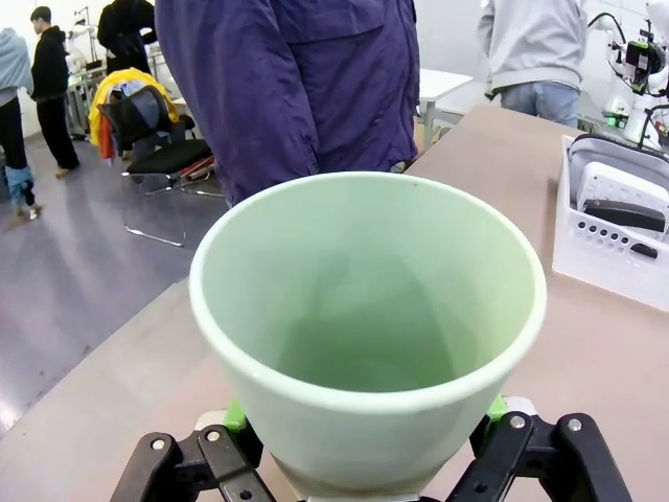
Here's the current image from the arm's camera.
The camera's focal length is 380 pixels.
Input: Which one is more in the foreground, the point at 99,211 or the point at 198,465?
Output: the point at 198,465
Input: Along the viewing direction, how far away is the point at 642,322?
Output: roughly 27.8 cm
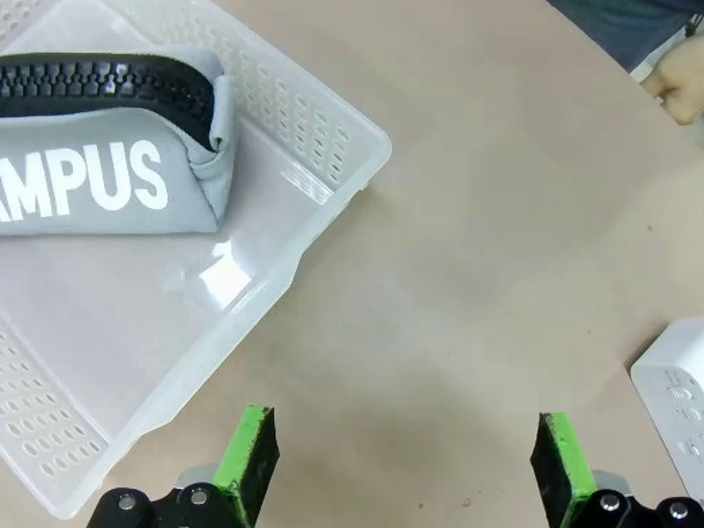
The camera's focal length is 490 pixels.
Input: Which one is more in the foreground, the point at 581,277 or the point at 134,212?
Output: the point at 134,212
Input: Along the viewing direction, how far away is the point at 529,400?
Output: roughly 25.7 cm
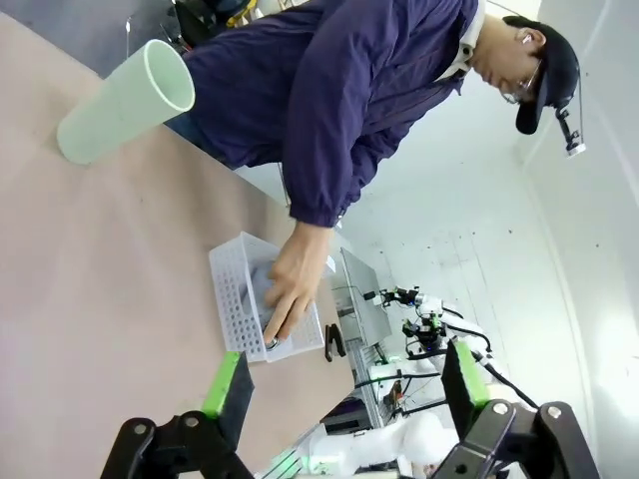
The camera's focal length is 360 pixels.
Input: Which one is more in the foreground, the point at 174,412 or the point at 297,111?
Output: the point at 174,412
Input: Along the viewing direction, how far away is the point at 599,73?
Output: roughly 162.2 cm
